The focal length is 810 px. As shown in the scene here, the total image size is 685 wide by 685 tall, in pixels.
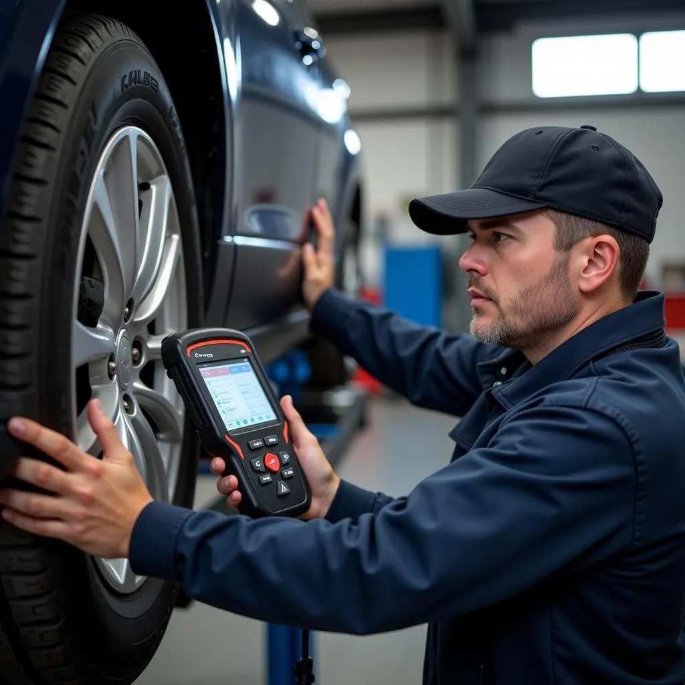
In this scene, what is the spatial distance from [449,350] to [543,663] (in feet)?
2.64

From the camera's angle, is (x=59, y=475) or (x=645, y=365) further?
(x=645, y=365)

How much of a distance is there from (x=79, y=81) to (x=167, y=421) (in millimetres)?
559

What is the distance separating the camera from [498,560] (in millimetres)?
882

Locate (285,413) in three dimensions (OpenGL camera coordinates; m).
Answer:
(-0.08, -0.10, -1.17)

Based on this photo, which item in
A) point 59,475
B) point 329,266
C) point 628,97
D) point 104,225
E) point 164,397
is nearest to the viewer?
point 59,475

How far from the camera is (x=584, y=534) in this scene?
0.92 m

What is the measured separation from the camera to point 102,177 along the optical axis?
0.95 meters

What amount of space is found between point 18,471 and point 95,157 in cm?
35

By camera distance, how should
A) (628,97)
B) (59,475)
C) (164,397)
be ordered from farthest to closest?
(628,97) > (164,397) > (59,475)

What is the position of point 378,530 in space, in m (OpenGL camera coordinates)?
(0.04, -0.21, -0.90)

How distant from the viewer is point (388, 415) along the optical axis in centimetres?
606

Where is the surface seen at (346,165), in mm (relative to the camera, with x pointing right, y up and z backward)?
(12, 560, -2549)

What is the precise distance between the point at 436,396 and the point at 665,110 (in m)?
8.25

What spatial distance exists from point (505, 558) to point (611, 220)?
19.2 inches

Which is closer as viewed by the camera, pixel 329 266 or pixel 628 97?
pixel 329 266

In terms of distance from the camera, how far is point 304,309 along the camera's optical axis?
2.15 meters

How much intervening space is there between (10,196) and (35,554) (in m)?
0.36

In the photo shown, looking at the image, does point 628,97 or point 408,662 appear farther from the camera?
point 628,97

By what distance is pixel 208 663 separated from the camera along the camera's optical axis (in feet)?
6.43

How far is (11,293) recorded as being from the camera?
78 centimetres

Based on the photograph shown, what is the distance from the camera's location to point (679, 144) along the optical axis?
8945mm

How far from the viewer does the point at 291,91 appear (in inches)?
65.8
